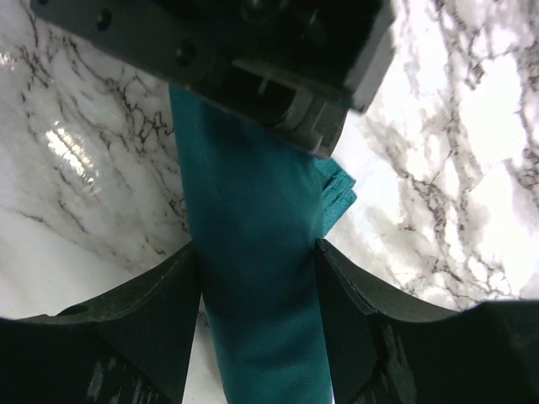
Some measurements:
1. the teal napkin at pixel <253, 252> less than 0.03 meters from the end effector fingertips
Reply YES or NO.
YES
